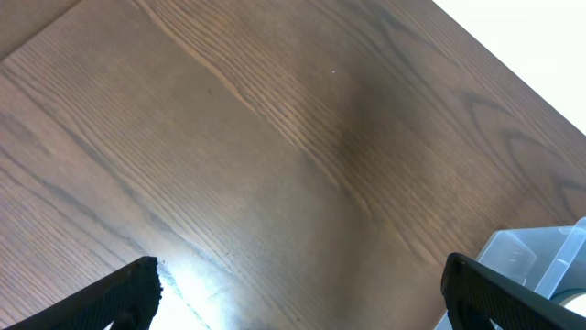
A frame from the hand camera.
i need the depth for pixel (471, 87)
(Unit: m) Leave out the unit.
0.48

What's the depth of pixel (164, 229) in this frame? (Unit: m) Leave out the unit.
0.38

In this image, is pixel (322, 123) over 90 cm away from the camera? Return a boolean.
false

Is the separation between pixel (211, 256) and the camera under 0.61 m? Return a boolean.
true

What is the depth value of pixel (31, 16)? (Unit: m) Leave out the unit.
0.41

